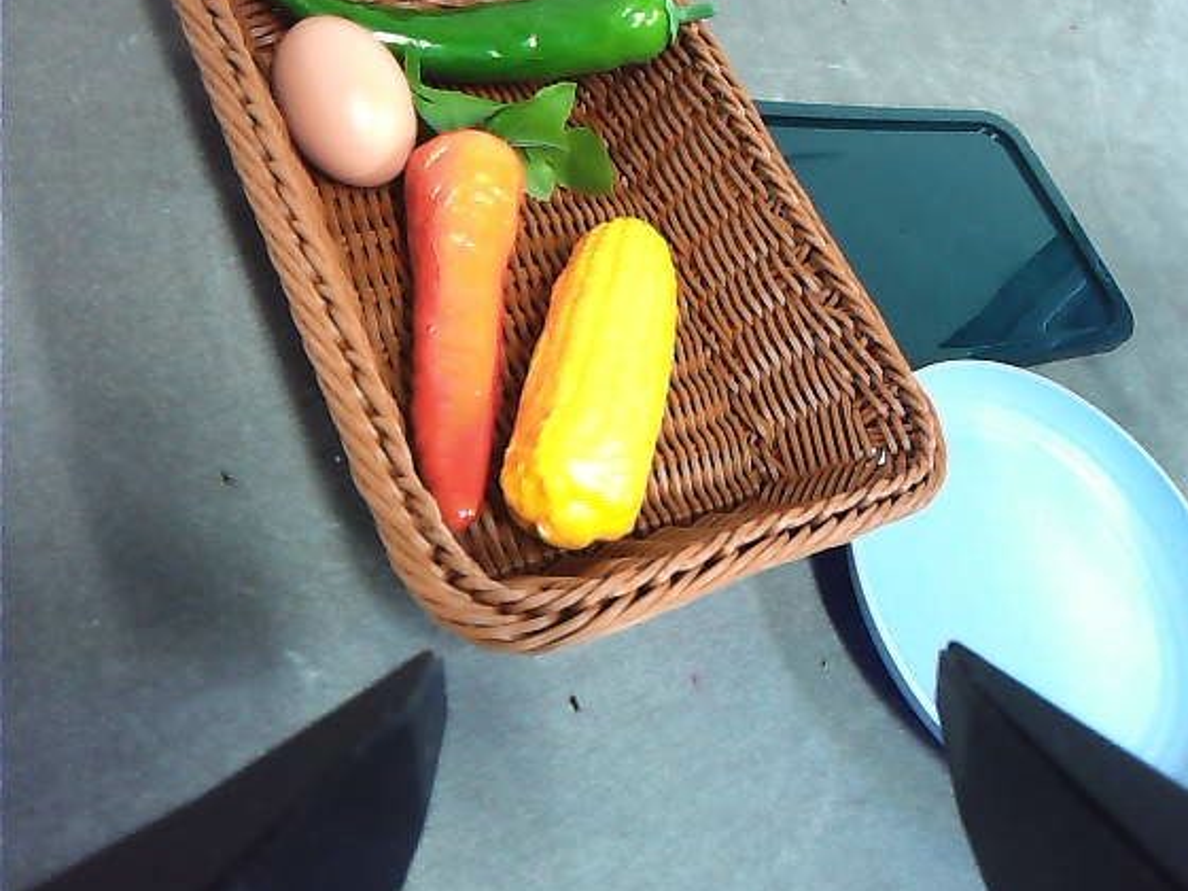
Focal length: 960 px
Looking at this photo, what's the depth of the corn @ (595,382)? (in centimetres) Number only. 29.5
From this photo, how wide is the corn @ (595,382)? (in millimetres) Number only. 45
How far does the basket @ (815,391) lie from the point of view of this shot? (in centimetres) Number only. 36.2
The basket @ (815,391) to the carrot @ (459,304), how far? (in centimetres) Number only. 13.5
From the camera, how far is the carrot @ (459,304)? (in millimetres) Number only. 307
